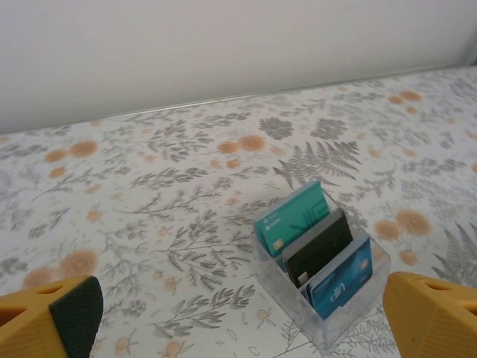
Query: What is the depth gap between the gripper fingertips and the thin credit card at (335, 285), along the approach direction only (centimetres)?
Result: approximately 13.9 centimetres
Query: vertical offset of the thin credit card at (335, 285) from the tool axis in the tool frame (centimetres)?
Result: 13.8 centimetres down
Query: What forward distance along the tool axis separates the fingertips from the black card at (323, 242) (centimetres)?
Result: approximately 16.7 centimetres
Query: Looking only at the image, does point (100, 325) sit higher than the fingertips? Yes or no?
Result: no
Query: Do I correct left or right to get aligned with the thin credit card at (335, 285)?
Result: right
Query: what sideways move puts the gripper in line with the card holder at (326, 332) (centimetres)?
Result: 7.6 centimetres right
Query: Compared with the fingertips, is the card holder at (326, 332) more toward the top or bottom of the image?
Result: bottom
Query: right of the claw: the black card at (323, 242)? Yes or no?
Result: yes
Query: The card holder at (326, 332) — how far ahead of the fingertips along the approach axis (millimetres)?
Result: approximately 102 millimetres
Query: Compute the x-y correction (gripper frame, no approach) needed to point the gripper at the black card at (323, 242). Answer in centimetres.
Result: 8.4 centimetres right, 10.9 centimetres down
